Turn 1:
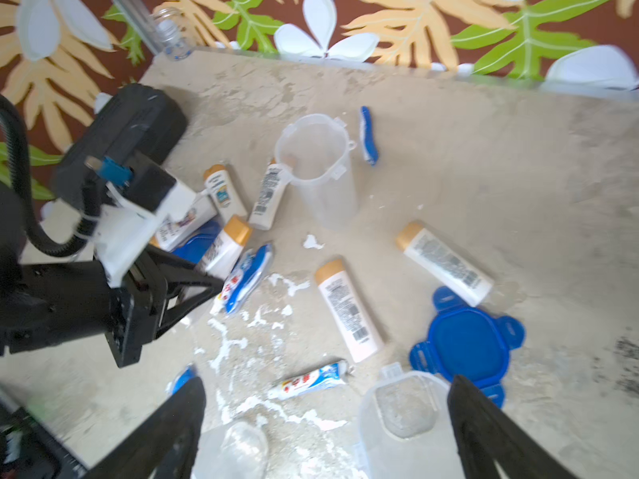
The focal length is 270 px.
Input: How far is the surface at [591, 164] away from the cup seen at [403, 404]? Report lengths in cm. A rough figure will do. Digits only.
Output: 38
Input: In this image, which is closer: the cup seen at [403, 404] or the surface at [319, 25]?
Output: cup seen at [403, 404]
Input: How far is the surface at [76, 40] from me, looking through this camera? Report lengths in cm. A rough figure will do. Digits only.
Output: 57
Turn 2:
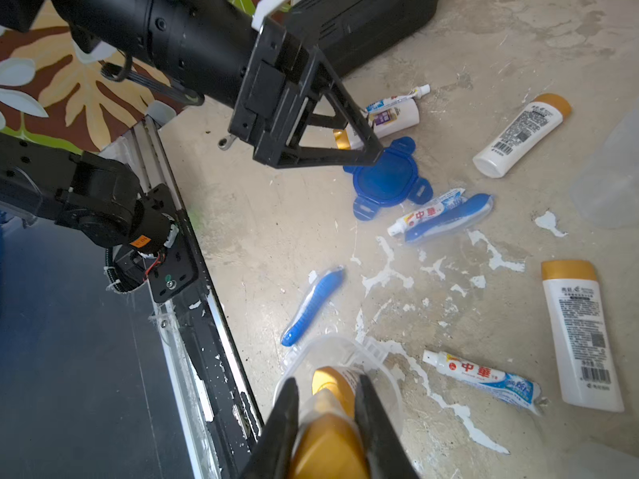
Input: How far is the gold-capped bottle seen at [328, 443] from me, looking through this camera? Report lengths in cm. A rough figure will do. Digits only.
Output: 7
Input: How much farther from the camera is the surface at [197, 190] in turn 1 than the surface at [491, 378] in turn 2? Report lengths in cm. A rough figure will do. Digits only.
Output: 25
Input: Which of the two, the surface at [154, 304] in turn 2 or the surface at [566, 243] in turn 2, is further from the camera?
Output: surface at [154, 304] in turn 2
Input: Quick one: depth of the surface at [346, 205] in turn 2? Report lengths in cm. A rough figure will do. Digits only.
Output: 37
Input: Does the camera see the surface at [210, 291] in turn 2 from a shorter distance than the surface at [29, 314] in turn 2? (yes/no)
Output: yes
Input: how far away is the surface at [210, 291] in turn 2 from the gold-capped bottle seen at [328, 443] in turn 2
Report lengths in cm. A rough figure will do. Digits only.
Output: 36
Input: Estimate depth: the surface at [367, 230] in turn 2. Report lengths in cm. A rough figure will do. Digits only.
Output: 35
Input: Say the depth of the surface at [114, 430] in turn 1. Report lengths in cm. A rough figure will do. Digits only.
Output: 38
